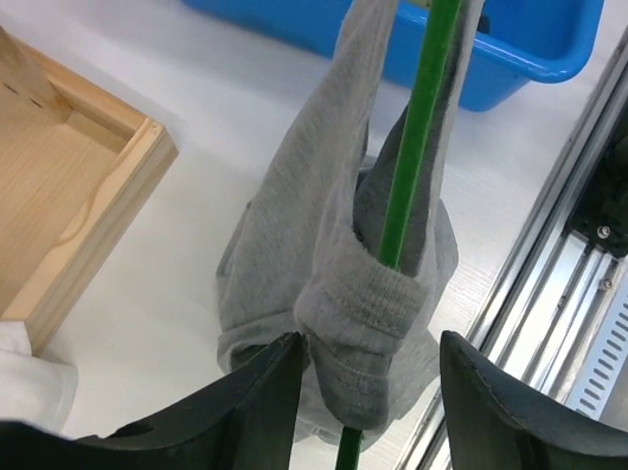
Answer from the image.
Ignoring sideways offset, the blue bin at (540, 40) is ahead of the fingertips along the gripper's axis by 13.8 in.
Horizontally, the blue bin at (540, 40) is offset from the gripper to the right.
